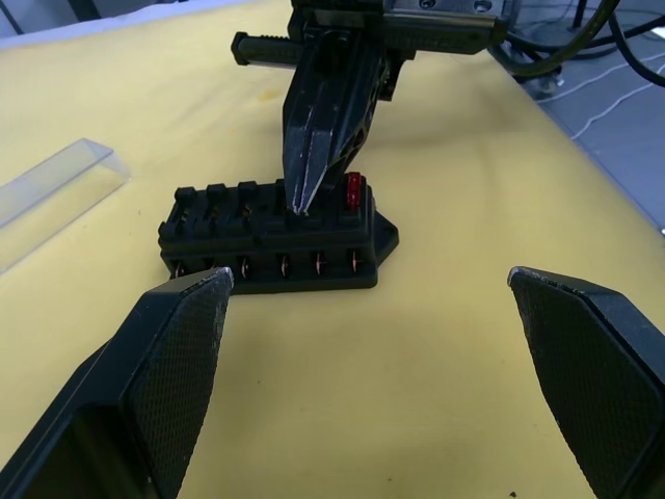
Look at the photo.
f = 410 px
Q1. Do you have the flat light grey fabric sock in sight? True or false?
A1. false

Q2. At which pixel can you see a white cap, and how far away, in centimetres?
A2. I don't see any white cap in this image.

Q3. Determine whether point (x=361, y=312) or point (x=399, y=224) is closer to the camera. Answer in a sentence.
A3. Point (x=361, y=312) is closer to the camera.

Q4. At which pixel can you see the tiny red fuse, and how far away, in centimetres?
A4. (x=353, y=187), 15.6 cm

